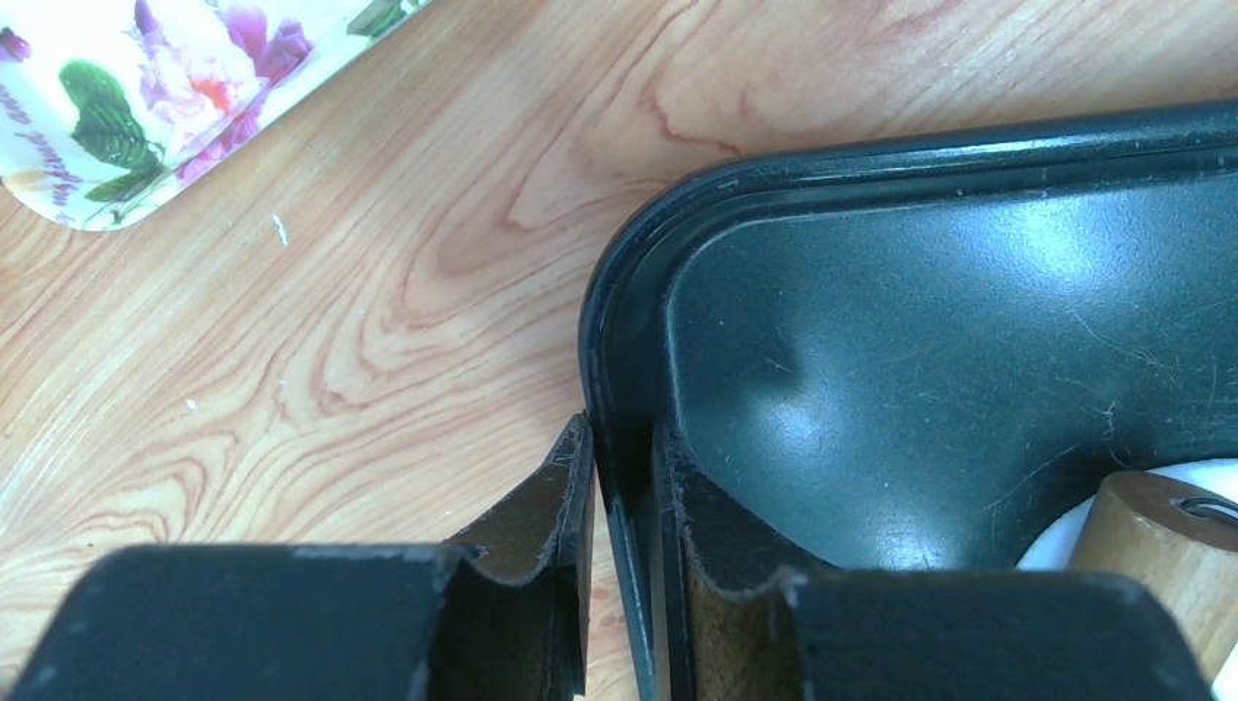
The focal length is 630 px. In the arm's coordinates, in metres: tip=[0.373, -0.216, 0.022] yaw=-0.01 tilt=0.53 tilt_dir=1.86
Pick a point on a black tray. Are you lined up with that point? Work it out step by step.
Black tray: pixel (904, 324)
Where the gripper would land: (628, 420)
Error right in the picture ≈ 0.062 m
Error up in the picture ≈ 0.027 m
Picture right, in the arm's axes = (cos(yaw), sin(yaw)) = (cos(-0.01), sin(-0.01)) = (1.000, -0.010)
Picture up, in the arm's axes = (-sin(yaw), cos(yaw)) = (0.010, 1.000)
Move = error right × picture right + error up × picture up = 0.062 × (1.000, -0.010) + 0.027 × (0.010, 1.000) = (0.062, 0.026) m
Goal = tip + move = (0.373, -0.216) + (0.062, 0.026) = (0.435, -0.190) m
Length of the move = √(0.062² + 0.026²) = 0.067 m
Lined up (within 0.02 m)? 0.067 ≥ 0.02, so no
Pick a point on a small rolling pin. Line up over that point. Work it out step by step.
Small rolling pin: pixel (1158, 536)
Where the gripper would land: (628, 420)
Error right in the picture ≈ 0.111 m
Error up in the picture ≈ -0.006 m
Picture right, in the arm's axes = (cos(yaw), sin(yaw)) = (cos(-0.01), sin(-0.01)) = (1.000, -0.010)
Picture up, in the arm's axes = (-sin(yaw), cos(yaw)) = (0.010, 1.000)
Move = error right × picture right + error up × picture up = 0.111 × (1.000, -0.010) + (-0.006) × (0.010, 1.000) = (0.111, -0.007) m
Goal = tip + move = (0.373, -0.216) + (0.111, -0.007) = (0.484, -0.223) m
Length of the move = √(0.111² + (-0.007)²) = 0.111 m
Lined up before the move (within 0.02 m)? 0.111 ≥ 0.02, so no
